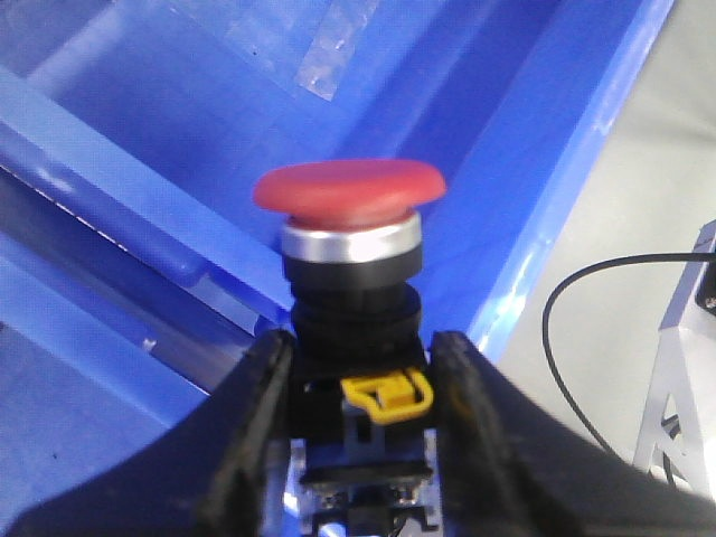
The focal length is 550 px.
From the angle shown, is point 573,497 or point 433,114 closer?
point 573,497

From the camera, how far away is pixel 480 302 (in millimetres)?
223

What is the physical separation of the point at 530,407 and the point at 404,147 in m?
0.344

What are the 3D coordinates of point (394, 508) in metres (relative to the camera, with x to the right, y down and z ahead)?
(0.007, 0.055, 0.116)

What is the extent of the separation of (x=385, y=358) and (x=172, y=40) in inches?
13.85

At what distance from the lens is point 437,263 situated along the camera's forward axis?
32.0 cm

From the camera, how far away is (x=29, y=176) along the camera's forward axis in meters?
0.210

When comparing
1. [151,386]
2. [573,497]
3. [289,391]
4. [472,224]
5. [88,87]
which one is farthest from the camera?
[88,87]

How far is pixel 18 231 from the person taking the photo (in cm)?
21.3

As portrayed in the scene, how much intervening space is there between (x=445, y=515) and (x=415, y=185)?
0.215 ft

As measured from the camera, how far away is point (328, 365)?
0.115 metres

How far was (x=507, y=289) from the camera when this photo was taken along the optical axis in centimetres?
22.5

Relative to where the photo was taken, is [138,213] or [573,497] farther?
[138,213]

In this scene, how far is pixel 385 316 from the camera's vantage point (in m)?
0.115

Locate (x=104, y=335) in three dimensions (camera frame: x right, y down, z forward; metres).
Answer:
(-0.083, 0.029, 0.182)

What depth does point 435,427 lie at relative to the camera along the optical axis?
0.116m

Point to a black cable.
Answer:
[604, 264]

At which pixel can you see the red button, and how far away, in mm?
[349, 194], 106 mm

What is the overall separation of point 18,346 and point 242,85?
0.723ft
